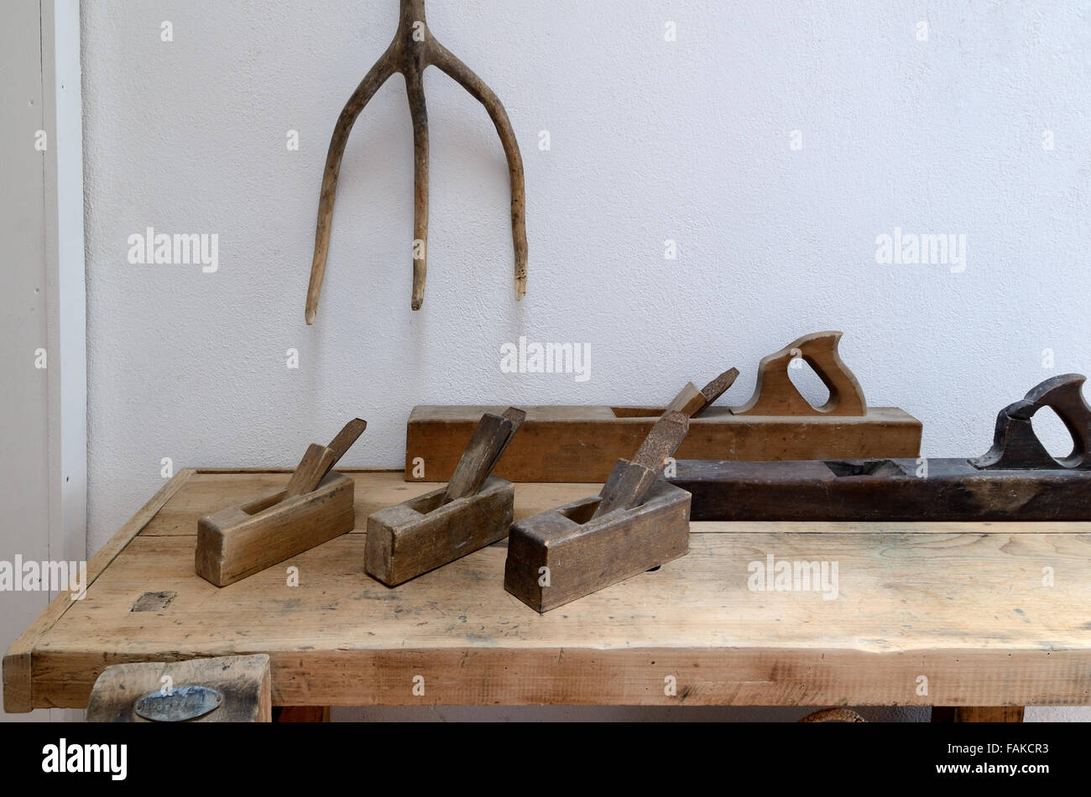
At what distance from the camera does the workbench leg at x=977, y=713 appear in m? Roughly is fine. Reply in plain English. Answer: Roughly 1.5 m.
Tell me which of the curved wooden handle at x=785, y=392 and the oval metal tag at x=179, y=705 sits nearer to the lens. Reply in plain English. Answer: Pretty sure it's the oval metal tag.
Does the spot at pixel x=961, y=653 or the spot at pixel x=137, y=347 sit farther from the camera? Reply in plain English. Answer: That would be the spot at pixel x=137, y=347.
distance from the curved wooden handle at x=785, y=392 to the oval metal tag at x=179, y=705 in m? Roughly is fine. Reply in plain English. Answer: Around 0.8 m.
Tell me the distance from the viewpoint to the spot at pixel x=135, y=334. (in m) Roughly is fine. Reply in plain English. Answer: It's 1.5 m away.
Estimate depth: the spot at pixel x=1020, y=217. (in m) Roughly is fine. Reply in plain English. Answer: About 1.6 m.
